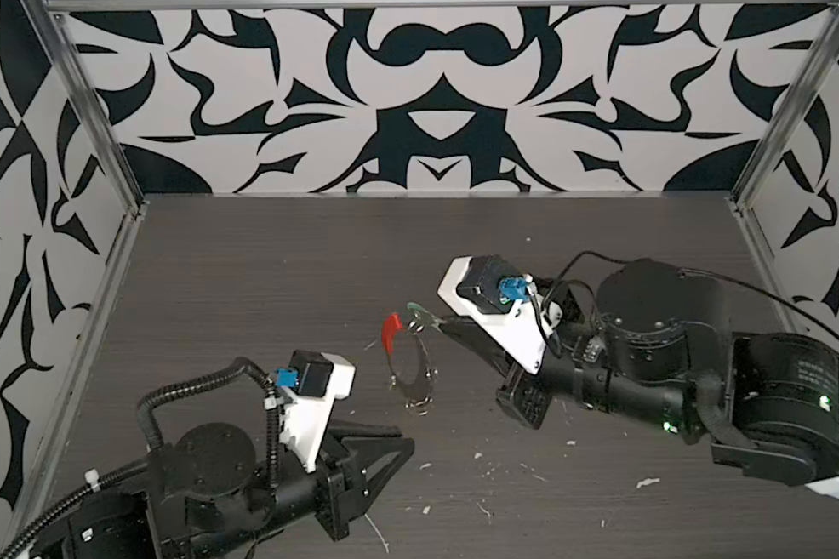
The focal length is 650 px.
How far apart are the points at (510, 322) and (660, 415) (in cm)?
11.2
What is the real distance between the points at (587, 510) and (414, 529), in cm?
23.1
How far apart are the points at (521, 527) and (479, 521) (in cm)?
5.5
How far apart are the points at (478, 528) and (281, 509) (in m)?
0.422
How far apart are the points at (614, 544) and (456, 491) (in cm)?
21.3
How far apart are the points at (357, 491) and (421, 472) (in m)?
0.365
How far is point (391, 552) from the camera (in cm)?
83.0
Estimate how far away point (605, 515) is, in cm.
85.0
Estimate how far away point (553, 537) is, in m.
0.839
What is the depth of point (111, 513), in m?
0.473
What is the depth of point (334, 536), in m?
0.517
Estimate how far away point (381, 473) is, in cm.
57.1
